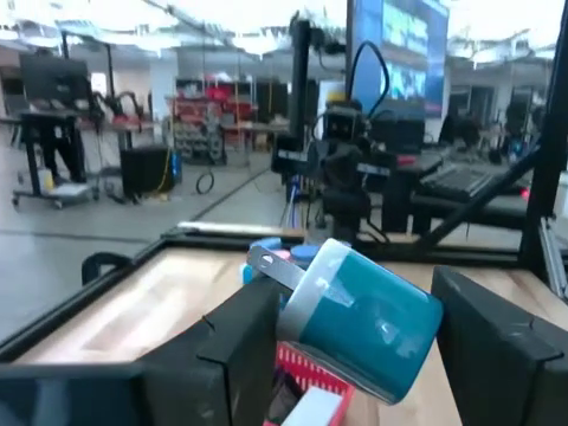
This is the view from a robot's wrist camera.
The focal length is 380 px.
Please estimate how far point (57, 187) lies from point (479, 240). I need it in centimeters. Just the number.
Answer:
442.3
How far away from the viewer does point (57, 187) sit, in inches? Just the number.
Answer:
166.7
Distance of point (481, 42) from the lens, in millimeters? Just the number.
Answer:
4390
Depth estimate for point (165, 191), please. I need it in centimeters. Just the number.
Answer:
467.4
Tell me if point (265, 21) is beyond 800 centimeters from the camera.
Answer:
no
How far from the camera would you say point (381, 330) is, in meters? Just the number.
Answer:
0.084
